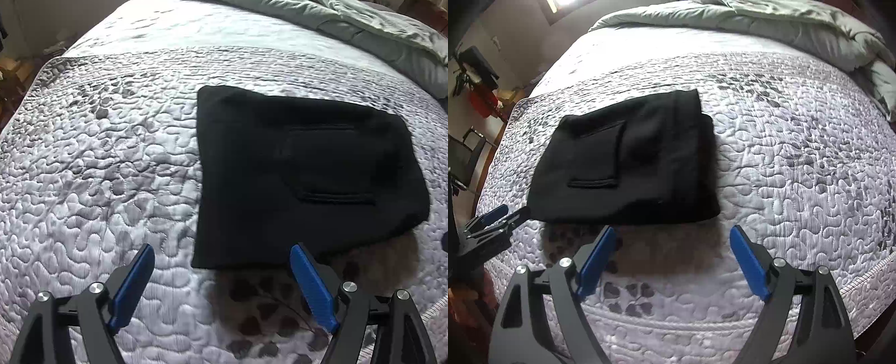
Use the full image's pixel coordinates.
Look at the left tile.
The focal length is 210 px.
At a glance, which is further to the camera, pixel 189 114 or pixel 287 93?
pixel 287 93

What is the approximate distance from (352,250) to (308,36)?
72.8cm

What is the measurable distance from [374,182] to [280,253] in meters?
0.14

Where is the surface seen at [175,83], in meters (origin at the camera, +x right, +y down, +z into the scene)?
(-0.085, -0.173, 0.326)

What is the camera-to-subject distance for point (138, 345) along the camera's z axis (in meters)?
0.14

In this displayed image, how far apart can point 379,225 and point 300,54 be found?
0.49 metres

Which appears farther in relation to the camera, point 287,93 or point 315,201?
point 287,93

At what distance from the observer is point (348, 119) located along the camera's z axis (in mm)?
209

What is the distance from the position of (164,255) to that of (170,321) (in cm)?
6.4

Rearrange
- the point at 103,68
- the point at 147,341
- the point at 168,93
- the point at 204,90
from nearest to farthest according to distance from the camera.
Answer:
the point at 147,341 → the point at 204,90 → the point at 168,93 → the point at 103,68

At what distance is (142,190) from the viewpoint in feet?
0.70

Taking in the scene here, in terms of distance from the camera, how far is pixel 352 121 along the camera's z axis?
20.8 centimetres

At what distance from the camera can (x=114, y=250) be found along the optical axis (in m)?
0.18

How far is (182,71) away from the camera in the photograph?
1.158 feet

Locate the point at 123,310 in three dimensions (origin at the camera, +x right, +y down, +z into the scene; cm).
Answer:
(-4.3, 5.4, 6.7)

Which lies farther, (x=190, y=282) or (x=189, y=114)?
(x=189, y=114)

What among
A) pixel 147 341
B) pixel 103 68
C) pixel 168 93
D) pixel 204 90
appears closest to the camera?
pixel 147 341

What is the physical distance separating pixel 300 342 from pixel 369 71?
0.69 metres

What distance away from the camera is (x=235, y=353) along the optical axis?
5.46 inches

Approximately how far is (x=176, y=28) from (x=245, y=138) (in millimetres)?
600

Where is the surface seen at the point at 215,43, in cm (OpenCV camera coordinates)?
(-2.0, -36.9, 46.0)

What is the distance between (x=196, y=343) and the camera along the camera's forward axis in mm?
142

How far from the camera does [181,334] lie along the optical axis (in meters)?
0.14
